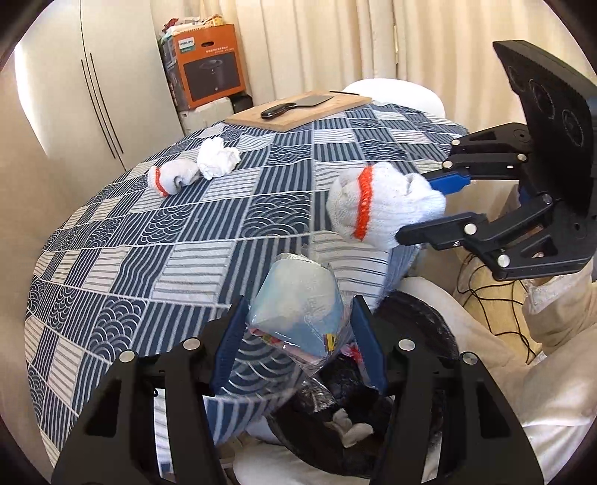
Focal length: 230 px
> More than 0.2 meters between the camera and the spot at [366, 115]? Answer yes or no.
Yes.
> How far is the spot at [202, 163] from where the picture was taken? Answer in a sentence.
It's roughly 0.287 meters from the lens.
> Now find how far the spot at [434, 264] is from the spot at [218, 153]. Answer in a sentence.
It comes to 1.056 meters.
> If you measured straight from the spot at [228, 243] to the spot at [441, 243] with a ruler, what would you get? Answer in a sentence.
I get 0.186 meters.
> Estimate the distance between the camera and the spot at [434, 264]. Tell me briefly.
0.970 meters or so.
> please estimate depth for the spot at [218, 153]
Tell me briefly.
Approximately 0.289 meters.
> Tell me if the spot at [179, 127] is beyond 0.7 meters from the camera. Answer yes or no.
Yes.
